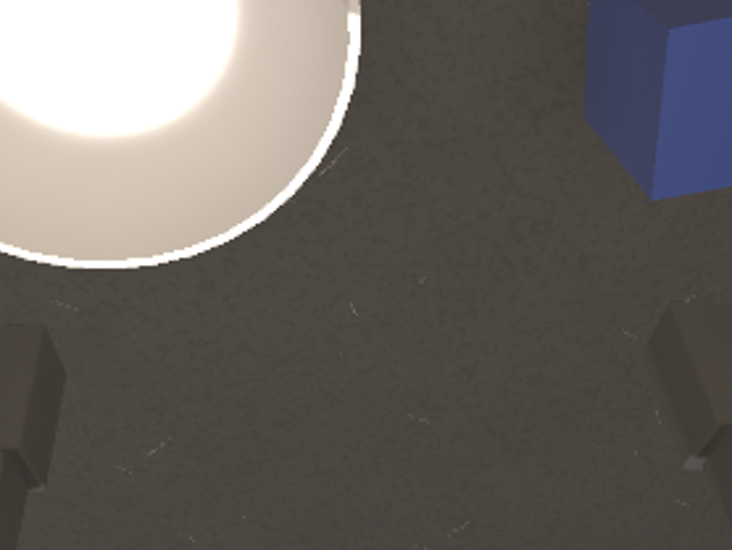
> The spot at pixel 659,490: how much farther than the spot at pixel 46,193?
0.171m
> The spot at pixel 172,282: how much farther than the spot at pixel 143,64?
0.058m
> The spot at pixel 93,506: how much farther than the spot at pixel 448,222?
0.073m
